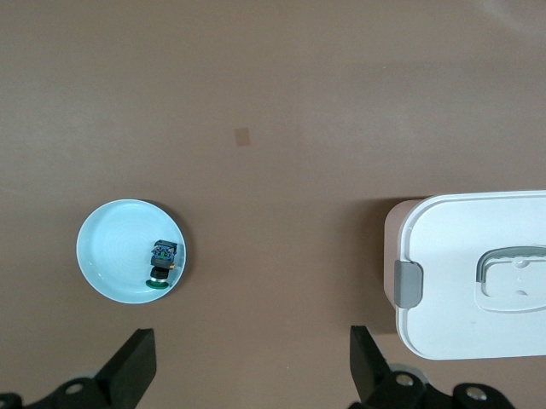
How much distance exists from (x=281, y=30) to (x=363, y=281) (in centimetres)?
45.2

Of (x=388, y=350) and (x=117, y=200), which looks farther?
(x=388, y=350)

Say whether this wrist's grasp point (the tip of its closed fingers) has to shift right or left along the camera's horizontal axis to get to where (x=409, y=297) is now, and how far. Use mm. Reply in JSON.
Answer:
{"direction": "right", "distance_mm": 188}

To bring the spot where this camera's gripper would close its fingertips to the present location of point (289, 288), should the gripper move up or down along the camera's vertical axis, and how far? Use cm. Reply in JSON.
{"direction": "down", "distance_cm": 8.2}

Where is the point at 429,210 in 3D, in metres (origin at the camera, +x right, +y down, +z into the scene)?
(0.198, 0.003, 0.423)

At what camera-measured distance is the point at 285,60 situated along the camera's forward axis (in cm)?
54.0

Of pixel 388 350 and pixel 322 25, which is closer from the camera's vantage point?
pixel 322 25

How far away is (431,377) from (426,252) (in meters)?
0.343

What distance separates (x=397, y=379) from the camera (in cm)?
10.4

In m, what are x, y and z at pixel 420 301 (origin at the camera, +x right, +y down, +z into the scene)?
(0.193, 0.125, 0.441)

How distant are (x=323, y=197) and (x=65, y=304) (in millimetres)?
498

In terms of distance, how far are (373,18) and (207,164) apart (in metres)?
0.363

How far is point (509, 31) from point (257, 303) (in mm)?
631

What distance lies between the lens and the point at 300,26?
534 millimetres

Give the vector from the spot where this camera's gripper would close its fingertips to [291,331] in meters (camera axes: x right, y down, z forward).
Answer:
(0.039, 0.165, 0.442)

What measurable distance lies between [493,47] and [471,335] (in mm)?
465

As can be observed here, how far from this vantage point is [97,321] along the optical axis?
0.592 meters

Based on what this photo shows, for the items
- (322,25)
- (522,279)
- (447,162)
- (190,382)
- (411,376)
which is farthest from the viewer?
(190,382)

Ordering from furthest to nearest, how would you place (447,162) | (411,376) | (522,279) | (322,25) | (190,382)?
(190,382), (447,162), (322,25), (522,279), (411,376)

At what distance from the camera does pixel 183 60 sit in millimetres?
535

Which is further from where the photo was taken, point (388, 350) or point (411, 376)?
point (388, 350)

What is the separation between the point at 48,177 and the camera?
55.4 centimetres

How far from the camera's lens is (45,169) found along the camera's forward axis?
1.811 feet

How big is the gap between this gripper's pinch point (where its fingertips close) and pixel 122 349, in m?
0.062

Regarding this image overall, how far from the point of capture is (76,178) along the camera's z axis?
1.822 feet

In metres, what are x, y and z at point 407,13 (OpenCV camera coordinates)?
(0.215, -0.320, 0.536)

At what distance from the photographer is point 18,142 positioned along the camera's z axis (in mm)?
545
